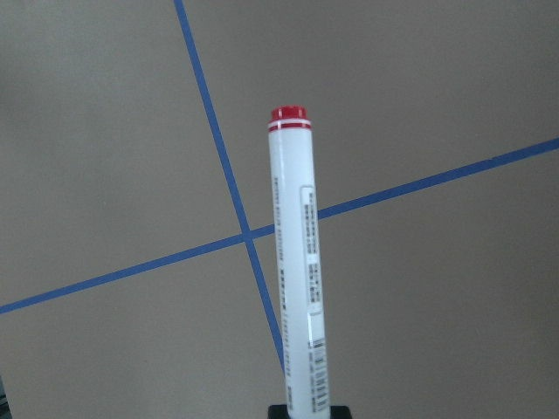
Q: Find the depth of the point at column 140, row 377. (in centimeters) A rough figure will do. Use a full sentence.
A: The point at column 140, row 377 has a depth from the camera of 51cm.
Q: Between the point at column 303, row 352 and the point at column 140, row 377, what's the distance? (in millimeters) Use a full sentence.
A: The point at column 303, row 352 and the point at column 140, row 377 sit about 454mm from each other.
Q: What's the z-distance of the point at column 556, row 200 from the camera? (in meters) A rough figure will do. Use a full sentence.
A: Measured from the camera, the point at column 556, row 200 is 0.40m away.
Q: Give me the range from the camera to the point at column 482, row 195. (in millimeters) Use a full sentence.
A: In camera coordinates, the point at column 482, row 195 has a depth of 415mm.
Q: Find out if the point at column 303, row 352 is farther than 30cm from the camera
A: no
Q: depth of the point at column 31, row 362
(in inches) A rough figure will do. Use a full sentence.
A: Along the camera's viewing axis, the point at column 31, row 362 is 22in out.
